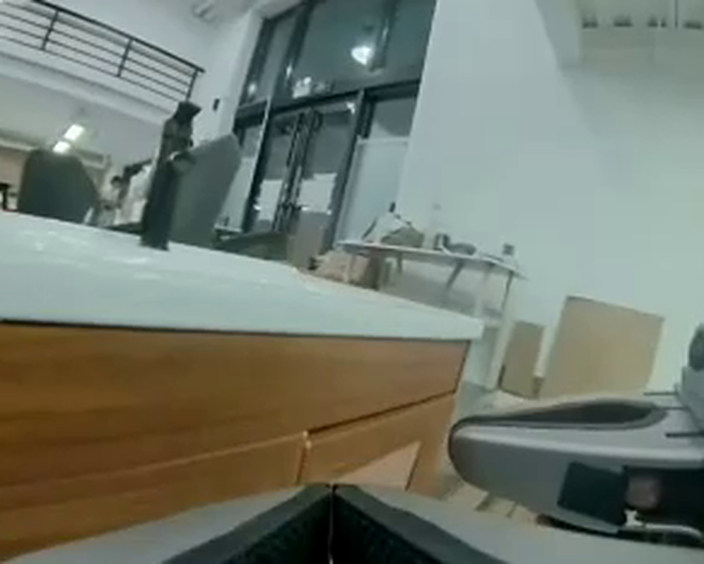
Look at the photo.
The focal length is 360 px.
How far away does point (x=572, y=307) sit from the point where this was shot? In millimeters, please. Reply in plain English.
Looking through the camera, point (x=572, y=307) is about 2119 mm away.

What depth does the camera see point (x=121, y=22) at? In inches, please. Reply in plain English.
Point (x=121, y=22) lies at roughly 178.8 in from the camera.

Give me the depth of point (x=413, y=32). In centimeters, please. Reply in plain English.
Point (x=413, y=32) appears at a camera distance of 359.1 cm.

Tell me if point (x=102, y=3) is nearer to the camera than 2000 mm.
No

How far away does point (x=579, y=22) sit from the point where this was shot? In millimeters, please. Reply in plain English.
The camera is separated from point (x=579, y=22) by 2026 mm.

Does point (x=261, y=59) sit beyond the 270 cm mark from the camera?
Yes

